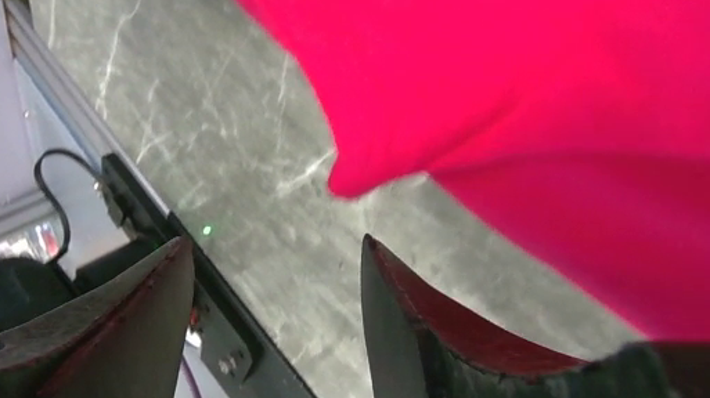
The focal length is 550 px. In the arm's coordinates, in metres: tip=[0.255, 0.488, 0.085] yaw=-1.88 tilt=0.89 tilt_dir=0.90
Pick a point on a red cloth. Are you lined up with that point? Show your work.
Red cloth: at (500, 24)
Where the gripper would land if it went straight down: (435, 163)
Error right in the image ≈ 0.026 m
Error up in the image ≈ 0.059 m
Image right, in the arm's axes = (cos(yaw), sin(yaw)) = (cos(-1.88), sin(-1.88)) = (-0.304, -0.953)
Image up, in the arm's axes = (-sin(yaw), cos(yaw)) = (0.953, -0.304)
Move = error right × image right + error up × image up = 0.026 × (-0.304, -0.953) + 0.059 × (0.953, -0.304) = (0.048, -0.043) m
Goal = tip + move = (0.255, 0.488) + (0.048, -0.043) = (0.303, 0.445) m
Distance to move = √(0.048² + (-0.043)²) = 0.064 m
Lined up (within 0.02 m)? 0.064 ≥ 0.02, so no
